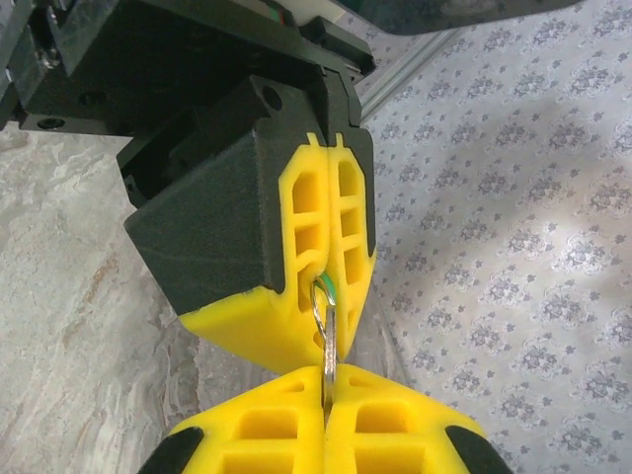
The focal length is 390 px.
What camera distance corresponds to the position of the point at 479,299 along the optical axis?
67.1 cm

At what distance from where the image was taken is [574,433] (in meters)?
0.553

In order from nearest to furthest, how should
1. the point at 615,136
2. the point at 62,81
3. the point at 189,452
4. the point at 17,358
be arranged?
the point at 189,452
the point at 62,81
the point at 17,358
the point at 615,136

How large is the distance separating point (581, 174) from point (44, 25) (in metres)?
0.689

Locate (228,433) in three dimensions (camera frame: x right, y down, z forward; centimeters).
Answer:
(-1.5, 3.2, 6.3)

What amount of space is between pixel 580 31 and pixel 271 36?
72.9 centimetres

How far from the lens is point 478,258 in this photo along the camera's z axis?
2.236ft

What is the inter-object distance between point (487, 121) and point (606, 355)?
42.2 centimetres

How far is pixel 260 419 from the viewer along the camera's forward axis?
0.072 metres

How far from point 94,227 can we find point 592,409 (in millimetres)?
716

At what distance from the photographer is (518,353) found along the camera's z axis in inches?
24.28

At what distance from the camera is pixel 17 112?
0.089 m

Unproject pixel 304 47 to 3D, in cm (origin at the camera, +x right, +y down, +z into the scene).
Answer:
(-0.3, -5.0, 10.1)

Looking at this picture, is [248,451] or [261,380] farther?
[261,380]

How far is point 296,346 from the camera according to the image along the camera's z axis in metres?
0.097

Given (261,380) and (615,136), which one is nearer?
(261,380)

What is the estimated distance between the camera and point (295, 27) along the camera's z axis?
0.112 m

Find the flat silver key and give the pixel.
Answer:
(329,349)
